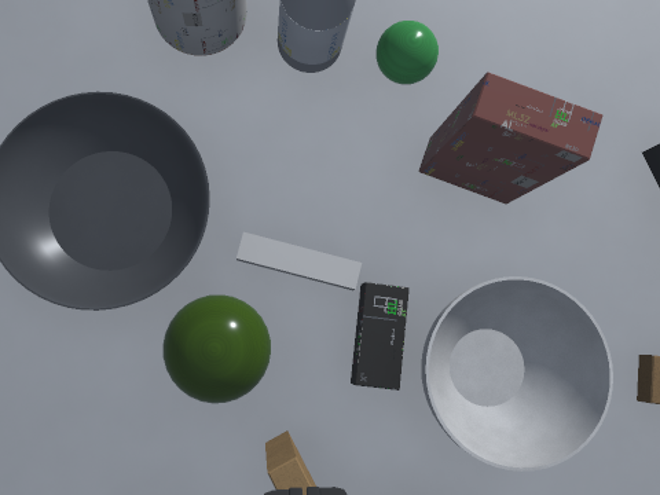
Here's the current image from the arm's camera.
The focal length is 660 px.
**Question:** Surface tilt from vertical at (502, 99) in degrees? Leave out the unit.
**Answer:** 90

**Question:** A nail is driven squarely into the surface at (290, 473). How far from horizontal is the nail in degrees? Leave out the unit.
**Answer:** 90

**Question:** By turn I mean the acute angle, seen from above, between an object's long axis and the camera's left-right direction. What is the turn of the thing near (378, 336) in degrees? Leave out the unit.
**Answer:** 84

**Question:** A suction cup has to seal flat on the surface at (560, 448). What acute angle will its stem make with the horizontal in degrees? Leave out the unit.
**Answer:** 8

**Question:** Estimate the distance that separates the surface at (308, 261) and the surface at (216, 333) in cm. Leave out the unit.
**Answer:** 9

